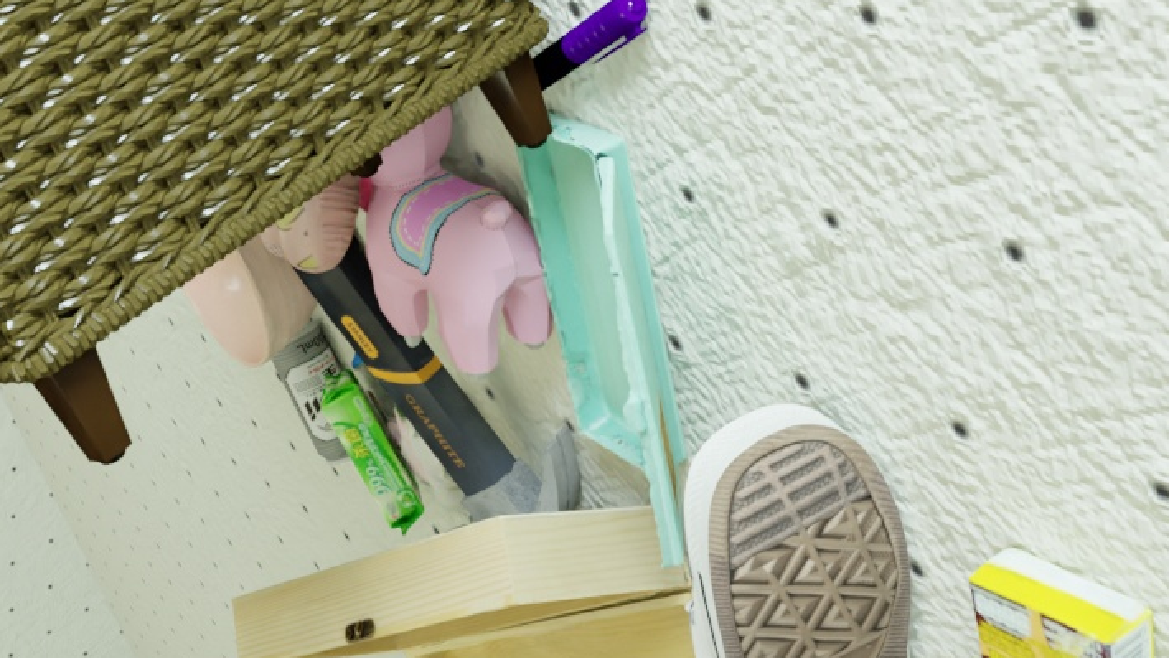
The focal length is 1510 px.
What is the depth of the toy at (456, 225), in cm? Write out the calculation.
Edge pixels: (400, 136), (540, 345)
Real span ~ 13.1 cm
Apparent span = sqrt((540 - 400)**2 + (345 - 136)**2) = 252 px
Depth = focal length * real span / apparent span = 1510 * 13.1 / 252 = 78.5 cm
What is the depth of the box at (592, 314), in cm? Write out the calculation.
Edge pixels: (571, 120), (663, 561)
Real span ~ 21.0 cm
Apparent span = sqrt((663 - 571)**2 + (561 - 120)**2) = 450 px
Depth = focal length * real span / apparent span = 1510 * 21.0 / 450 = 70.5 cm
